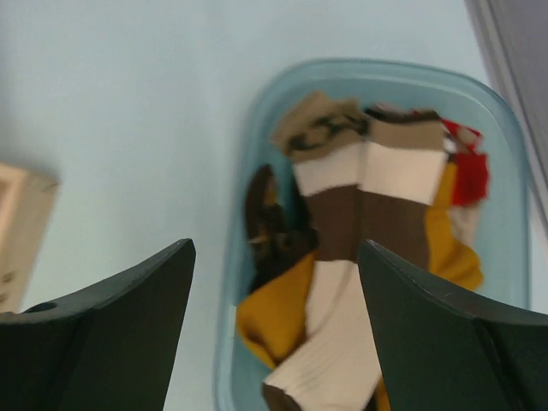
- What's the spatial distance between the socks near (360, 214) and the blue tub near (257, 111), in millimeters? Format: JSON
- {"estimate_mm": 131}
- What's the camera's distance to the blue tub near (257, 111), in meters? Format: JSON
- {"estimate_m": 0.306}
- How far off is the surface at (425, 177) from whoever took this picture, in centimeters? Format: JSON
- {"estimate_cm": 28.9}
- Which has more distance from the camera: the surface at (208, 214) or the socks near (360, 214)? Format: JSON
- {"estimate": "surface at (208, 214)"}
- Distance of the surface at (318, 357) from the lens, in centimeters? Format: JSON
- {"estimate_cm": 27.8}
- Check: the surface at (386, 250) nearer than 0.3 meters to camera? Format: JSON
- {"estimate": true}
